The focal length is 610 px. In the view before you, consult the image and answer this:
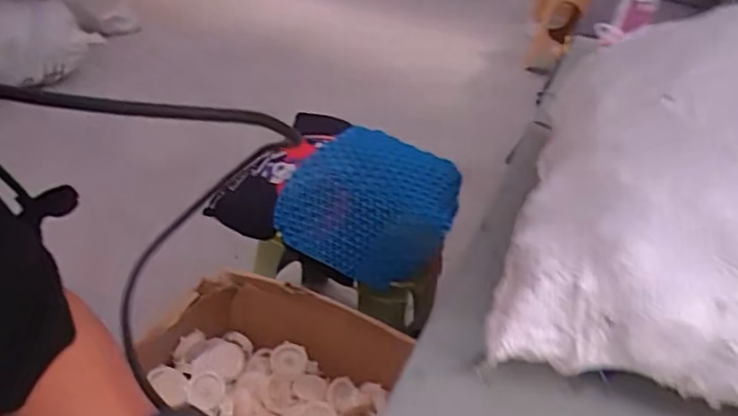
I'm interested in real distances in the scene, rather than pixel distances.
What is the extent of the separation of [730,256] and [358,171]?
0.748 m

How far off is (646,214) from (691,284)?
54mm

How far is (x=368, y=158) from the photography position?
1.123 metres

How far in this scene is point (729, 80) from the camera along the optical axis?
448 millimetres

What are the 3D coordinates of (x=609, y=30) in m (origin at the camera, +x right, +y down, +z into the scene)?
(0.419, -0.308, 1.059)

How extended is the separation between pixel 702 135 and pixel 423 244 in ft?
2.032

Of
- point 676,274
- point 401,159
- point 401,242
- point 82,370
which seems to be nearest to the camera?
point 82,370

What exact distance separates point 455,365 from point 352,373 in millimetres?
548

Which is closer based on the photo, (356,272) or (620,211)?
(620,211)

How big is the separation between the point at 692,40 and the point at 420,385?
1.180ft

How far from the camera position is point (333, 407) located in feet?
3.032

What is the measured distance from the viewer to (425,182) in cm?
112.3

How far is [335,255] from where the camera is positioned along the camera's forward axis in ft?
3.331

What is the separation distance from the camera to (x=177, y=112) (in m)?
0.213

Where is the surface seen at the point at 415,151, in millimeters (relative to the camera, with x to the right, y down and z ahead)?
(91, -112, 1200)

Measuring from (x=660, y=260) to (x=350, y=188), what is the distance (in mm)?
690

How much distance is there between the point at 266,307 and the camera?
1030mm

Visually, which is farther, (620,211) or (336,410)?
(336,410)

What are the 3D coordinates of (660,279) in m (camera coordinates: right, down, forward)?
(0.189, 0.046, 0.395)

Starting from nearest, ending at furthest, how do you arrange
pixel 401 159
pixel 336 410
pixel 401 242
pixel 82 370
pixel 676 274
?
1. pixel 82 370
2. pixel 676 274
3. pixel 336 410
4. pixel 401 242
5. pixel 401 159

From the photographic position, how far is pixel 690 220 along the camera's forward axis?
403 millimetres

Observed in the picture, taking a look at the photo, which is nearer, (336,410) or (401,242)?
(336,410)

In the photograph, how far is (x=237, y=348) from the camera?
101.4 cm
